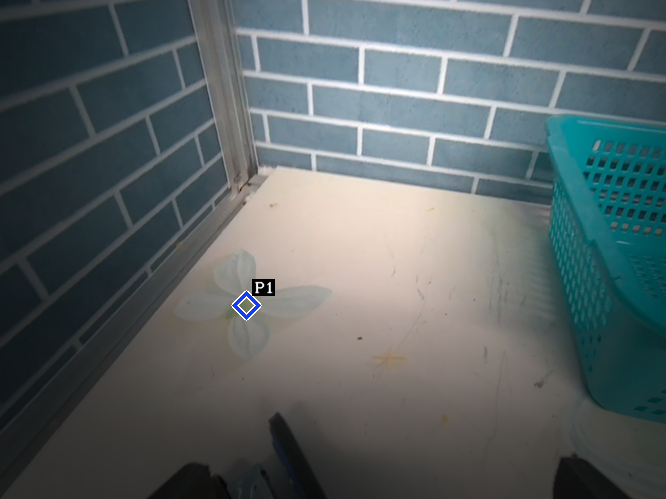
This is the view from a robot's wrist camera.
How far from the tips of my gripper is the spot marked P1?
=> The gap is 22.3 cm.
